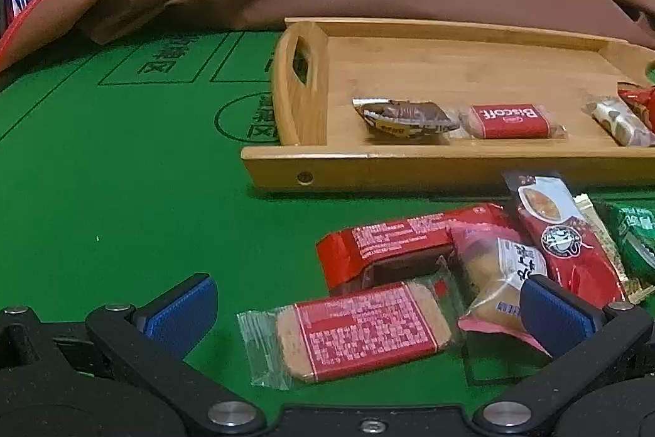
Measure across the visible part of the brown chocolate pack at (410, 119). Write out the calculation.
Physical size ≈ 5.7 cm
Edges: (360, 116), (457, 123)
Size in pixels = √((457 − 360)² + (123 − 116)²) = 97 px
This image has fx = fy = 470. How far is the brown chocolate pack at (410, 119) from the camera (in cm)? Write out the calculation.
Distance from the camera = focal length × physical size ÷ size in pixels = 470 × 5.7 ÷ 97 = 27.6 cm
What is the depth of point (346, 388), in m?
0.15
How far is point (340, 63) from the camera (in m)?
0.39
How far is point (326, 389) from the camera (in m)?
0.15
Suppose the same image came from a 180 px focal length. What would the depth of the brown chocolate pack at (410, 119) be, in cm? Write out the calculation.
Distance from the camera = focal length × physical size ÷ size in pixels = 180 × 5.7 ÷ 97 = 10.6 cm
